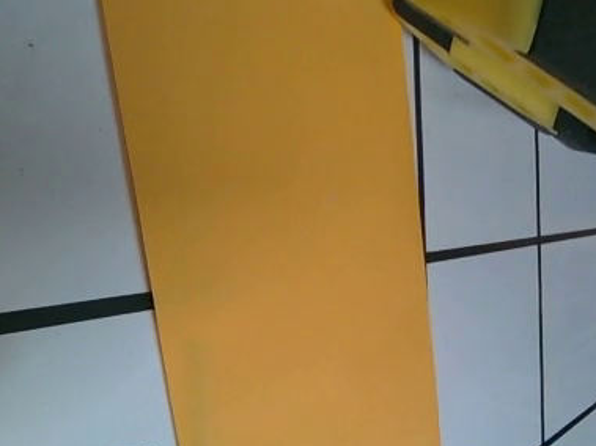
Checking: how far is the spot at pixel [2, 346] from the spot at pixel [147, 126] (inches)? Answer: It comes to 2.1 inches.
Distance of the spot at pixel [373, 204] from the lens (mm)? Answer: The depth is 195 millimetres.
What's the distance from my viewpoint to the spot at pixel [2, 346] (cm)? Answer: 11.5 centimetres.
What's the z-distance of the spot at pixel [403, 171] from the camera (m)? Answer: Its depth is about 0.207 metres.
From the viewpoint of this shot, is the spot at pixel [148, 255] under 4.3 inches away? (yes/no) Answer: No
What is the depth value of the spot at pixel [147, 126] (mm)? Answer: Roughly 138 millimetres.
